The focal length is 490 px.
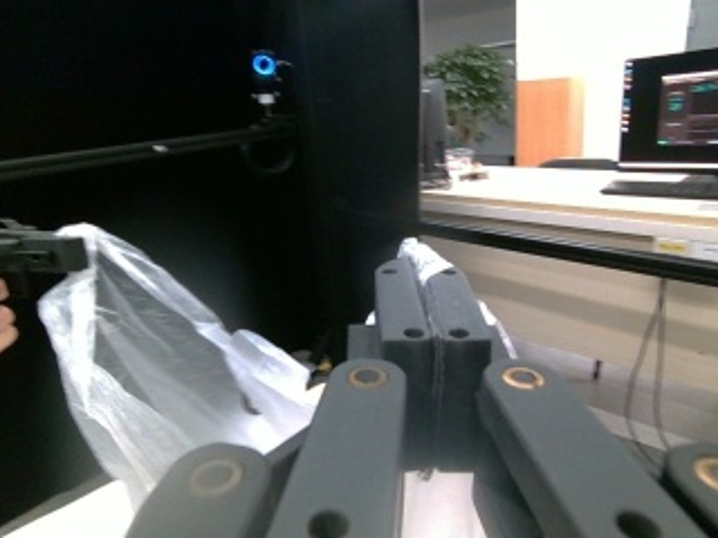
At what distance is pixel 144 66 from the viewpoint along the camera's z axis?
131.2cm

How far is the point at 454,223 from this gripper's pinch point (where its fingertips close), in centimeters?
130.1

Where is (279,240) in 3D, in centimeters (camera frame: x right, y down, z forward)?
(-27.6, -9.8, 170.8)

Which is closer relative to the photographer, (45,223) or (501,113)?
(45,223)

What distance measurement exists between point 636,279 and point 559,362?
719 millimetres

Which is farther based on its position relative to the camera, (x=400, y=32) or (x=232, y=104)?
(x=232, y=104)

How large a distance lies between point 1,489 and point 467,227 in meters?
1.41

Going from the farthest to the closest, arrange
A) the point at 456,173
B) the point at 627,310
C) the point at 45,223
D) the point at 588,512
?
the point at 456,173, the point at 627,310, the point at 45,223, the point at 588,512

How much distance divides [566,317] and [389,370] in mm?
1636

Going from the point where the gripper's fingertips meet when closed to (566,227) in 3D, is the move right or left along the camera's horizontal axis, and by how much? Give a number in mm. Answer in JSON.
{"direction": "right", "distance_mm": 592}

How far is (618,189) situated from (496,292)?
0.51m

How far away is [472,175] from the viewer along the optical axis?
201.8 centimetres

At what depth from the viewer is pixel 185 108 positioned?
1.41 m

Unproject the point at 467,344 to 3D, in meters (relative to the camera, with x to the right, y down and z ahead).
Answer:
(0.018, 0.012, 0.079)

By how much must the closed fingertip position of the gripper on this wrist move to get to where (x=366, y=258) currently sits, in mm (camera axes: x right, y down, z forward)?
(15, -40, 1506)

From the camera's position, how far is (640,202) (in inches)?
54.56

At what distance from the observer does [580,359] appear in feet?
6.51

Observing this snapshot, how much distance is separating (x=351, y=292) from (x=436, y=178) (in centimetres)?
67.5

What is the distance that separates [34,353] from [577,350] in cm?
158.8

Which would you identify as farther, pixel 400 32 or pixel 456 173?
pixel 456 173

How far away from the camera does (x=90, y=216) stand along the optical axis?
1.27 m

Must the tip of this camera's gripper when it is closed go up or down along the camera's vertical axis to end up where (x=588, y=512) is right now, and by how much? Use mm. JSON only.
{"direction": "down", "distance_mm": 17}

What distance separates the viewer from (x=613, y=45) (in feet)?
11.73

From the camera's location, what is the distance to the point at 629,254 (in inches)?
39.28

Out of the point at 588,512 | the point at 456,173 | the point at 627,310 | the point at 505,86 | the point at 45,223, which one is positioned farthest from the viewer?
the point at 505,86

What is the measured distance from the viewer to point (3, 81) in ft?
3.62

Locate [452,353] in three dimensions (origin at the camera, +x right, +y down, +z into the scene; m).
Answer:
(0.015, 0.014, 0.080)
